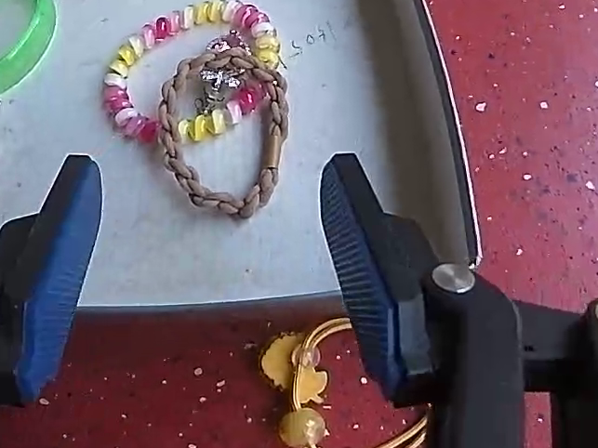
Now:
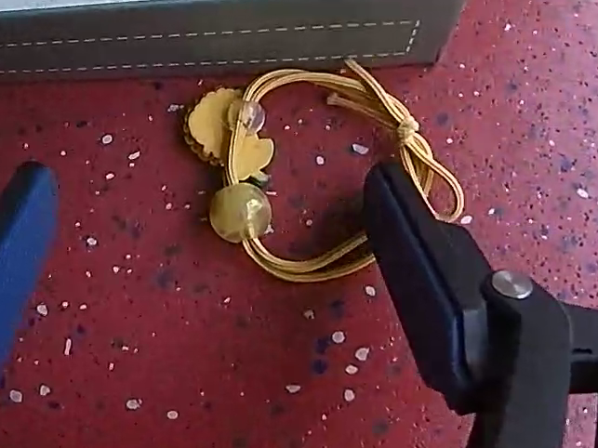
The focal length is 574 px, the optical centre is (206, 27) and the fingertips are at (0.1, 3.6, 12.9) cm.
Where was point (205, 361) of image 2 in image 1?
out of view
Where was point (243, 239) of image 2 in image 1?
[304, 447]
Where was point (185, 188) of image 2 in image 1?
[261, 407]
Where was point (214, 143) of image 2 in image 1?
[282, 379]
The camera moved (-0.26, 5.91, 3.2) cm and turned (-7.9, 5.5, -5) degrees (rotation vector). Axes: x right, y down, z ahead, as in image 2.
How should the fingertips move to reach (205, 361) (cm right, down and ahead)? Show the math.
Match in image 1: out of view, so can't triangulate
Depth by eye ~ 11.1 cm
Right of the camera ~ 0.0 cm
Down from the camera ~ 7.4 cm
From the fingertips = (right, down, depth) - fingertips = (0.0, 7.4, 11.1) - (0.1, 3.6, 12.9) = (-0.1, 3.8, -1.8) cm
Between the fingers? no
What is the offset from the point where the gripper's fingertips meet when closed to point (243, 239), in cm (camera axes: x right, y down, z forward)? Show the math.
Match in image 1: (304, 447)
Lens distortion: too large to triangulate
Depth by eye ~ 11.8 cm
Right of the camera ~ 0.8 cm
Down from the camera ~ 4.6 cm
From the fingertips = (right, down, depth) - fingertips = (0.8, 4.6, 11.8) - (0.1, 3.6, 12.9) = (0.7, 1.0, -1.1) cm
Between the fingers? yes
